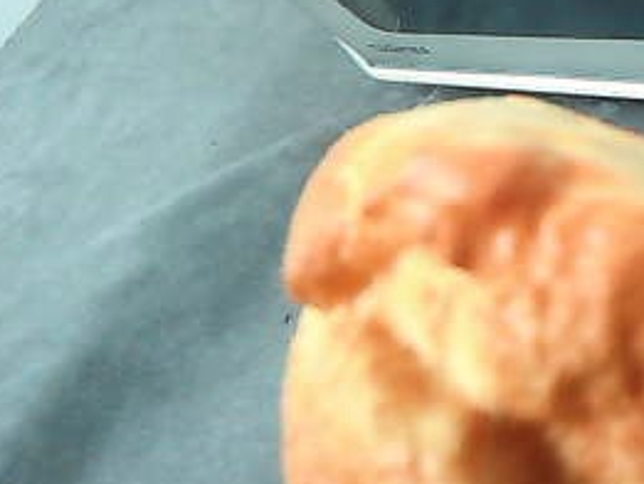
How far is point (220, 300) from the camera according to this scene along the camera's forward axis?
601 mm

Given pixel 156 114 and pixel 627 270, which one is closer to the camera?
pixel 627 270

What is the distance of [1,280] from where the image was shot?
0.744 meters

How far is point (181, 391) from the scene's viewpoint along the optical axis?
0.575 m

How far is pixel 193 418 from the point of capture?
21.97 inches

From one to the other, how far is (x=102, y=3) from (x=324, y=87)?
12.30 inches

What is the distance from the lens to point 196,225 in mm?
655

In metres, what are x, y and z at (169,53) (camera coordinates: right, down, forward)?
(-0.103, -0.130, 0.802)

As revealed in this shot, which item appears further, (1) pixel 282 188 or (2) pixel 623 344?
(1) pixel 282 188

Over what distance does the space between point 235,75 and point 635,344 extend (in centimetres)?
66.5

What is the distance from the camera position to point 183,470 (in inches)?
21.31

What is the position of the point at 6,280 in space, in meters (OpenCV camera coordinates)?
(-0.193, 0.024, 0.742)

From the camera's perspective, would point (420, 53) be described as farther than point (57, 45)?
No

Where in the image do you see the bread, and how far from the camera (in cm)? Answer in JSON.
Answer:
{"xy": [568, 388], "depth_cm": 8.0}

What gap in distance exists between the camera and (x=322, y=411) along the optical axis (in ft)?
0.286

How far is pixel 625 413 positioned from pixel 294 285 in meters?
0.029

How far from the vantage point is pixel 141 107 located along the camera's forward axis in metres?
0.776

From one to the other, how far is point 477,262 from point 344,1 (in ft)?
1.576
